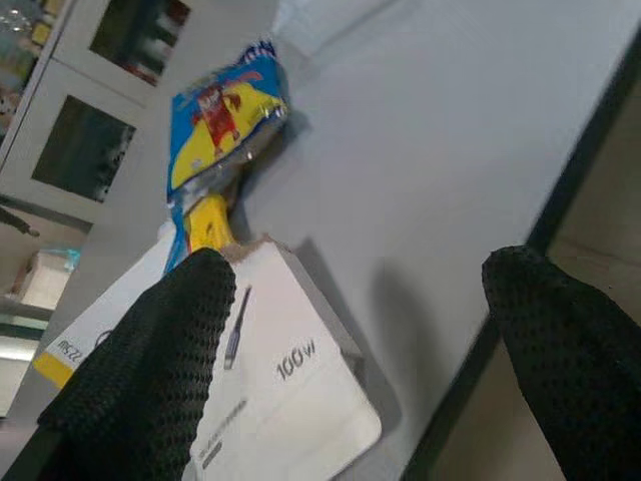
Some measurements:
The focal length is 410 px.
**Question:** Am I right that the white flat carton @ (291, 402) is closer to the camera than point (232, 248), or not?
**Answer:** Yes.

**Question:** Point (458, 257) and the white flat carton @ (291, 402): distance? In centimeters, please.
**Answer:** 8.1 centimeters.

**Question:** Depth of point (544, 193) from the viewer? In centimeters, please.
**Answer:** 12.8 centimeters.

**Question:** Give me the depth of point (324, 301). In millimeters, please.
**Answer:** 173 millimeters.

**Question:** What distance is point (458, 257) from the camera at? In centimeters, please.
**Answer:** 14.4 centimeters.

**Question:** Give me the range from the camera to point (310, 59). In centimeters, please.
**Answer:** 28.2 centimeters.

